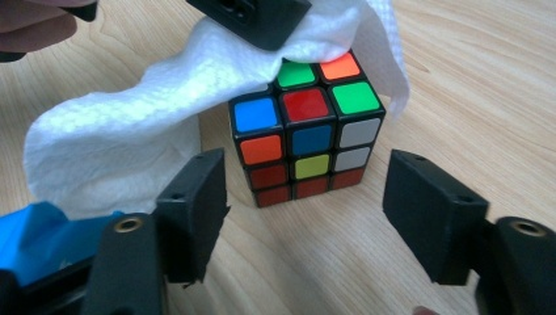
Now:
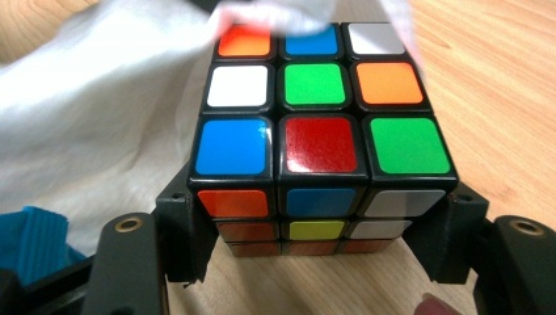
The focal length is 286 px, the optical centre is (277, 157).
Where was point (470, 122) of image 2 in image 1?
[445, 136]
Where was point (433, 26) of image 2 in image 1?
[415, 53]
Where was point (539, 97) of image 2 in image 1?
[502, 113]
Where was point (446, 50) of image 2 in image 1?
[426, 74]
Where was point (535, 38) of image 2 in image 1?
[500, 62]
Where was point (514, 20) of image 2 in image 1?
[483, 46]
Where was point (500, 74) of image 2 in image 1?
[470, 93]
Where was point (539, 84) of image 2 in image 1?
[502, 102]
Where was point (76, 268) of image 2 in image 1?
on the gripper
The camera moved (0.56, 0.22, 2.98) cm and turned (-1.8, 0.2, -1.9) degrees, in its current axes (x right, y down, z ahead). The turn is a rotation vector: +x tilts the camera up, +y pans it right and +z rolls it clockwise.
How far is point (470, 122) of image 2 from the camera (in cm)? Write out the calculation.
In image 1: (445, 136)
Lens distortion: small
Corrected for the turn = (445, 136) rotated by (1.8, -0.2, 1.9) degrees = (445, 133)
Shift in x = 445 - 470 = -25 px
Pixels from centre = 445 - 277 = 168 px
Depth = (focal length * move right - pixels from centre * move ahead) / shift = (286 * 0.56 - 168 * 2.98) / (-25) = (160.16 - 500.64) / (-25) = -340.48 / (-25) = 13.6 cm
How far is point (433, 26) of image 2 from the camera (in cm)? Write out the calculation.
In image 1: (415, 53)
Lens distortion: small
Corrected for the turn = (415, 53) rotated by (1.8, -0.2, 1.9) degrees = (419, 48)
Shift in y = 48 - 26 = 22 px
Pixels from centre = 48 - 157 = -109 px
Depth = (focal length * move down - pixels from centre * move ahead) / shift = (286 * 0.22 - (-109) * 2.98) / 22 = (62.92 - (-324.82)) / 22 = 387.74 / 22 = 17.6 cm
